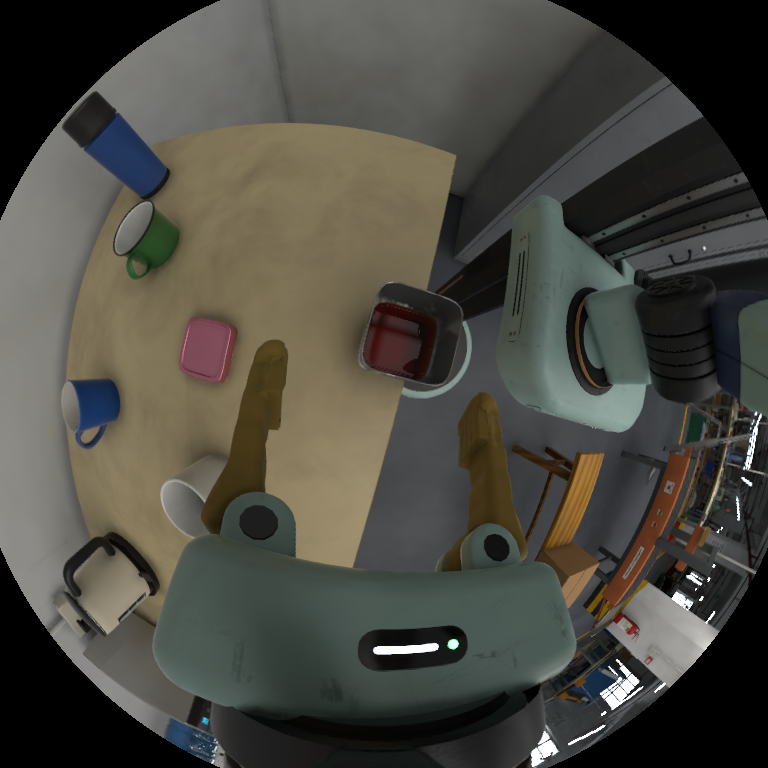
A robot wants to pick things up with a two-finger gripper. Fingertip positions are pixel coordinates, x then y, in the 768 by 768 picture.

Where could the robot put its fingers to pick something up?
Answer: [[80, 375], [88, 433]]

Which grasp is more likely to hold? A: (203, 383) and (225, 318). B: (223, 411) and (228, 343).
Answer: A

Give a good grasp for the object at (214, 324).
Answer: [[200, 382], [222, 317]]

